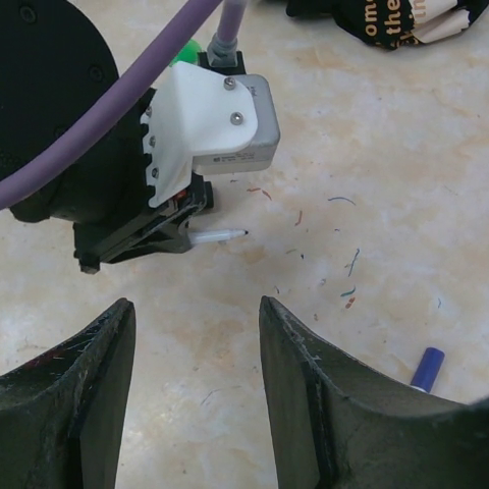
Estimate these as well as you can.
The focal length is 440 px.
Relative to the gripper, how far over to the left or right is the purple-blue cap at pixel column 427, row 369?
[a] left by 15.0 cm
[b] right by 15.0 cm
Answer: b
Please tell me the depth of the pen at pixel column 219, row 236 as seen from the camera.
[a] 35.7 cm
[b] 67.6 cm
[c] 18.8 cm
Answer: a
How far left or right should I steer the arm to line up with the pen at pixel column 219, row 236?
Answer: Right by 1.2 cm.
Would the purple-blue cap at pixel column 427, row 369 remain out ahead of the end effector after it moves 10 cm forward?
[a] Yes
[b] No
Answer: b
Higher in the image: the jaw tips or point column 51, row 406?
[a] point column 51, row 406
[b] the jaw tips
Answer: b
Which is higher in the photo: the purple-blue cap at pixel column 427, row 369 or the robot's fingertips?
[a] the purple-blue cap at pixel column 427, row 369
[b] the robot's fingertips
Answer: b
